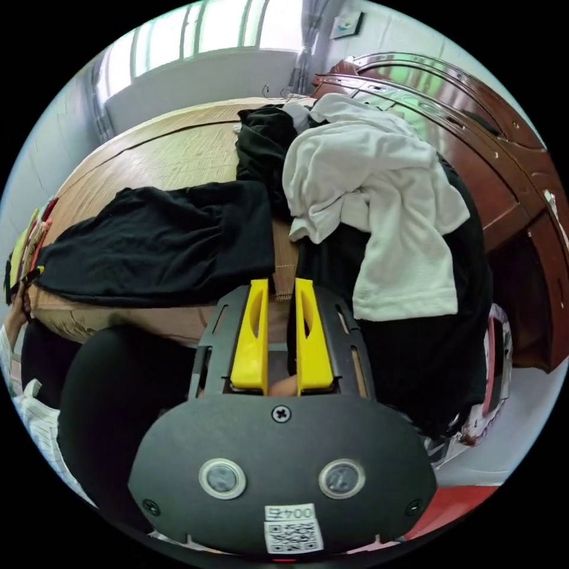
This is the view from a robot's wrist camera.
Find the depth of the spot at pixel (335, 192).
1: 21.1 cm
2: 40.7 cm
1
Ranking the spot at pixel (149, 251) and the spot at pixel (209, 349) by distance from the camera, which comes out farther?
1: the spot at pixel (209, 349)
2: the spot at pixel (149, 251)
2
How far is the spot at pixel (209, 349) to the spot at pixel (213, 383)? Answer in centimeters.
1.9 cm.
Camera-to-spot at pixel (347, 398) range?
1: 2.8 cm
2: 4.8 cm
2
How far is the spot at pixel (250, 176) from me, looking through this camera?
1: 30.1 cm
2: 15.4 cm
1
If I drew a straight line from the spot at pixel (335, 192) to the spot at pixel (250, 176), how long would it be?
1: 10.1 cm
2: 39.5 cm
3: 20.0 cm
3
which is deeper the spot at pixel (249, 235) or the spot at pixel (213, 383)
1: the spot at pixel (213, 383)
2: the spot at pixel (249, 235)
2
